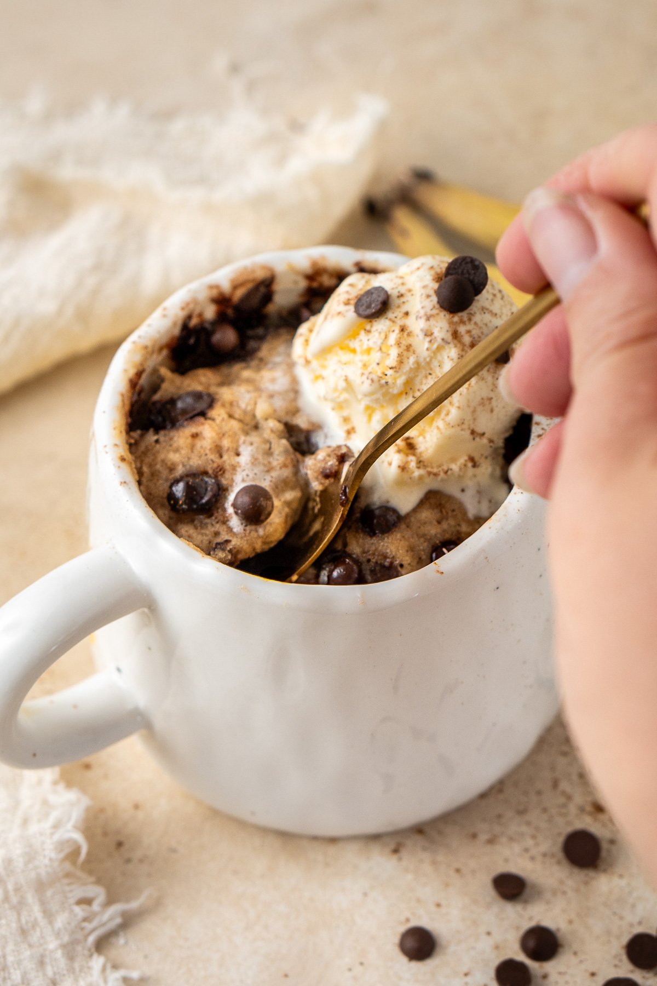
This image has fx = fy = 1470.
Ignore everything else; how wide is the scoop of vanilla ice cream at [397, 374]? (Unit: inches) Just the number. 2.1
